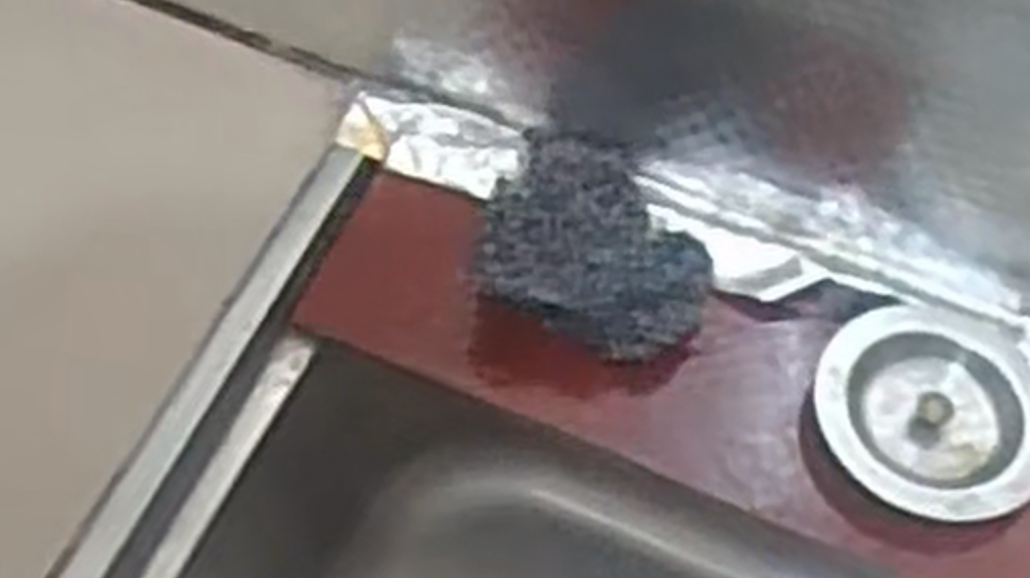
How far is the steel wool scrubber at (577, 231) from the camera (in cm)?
60.7
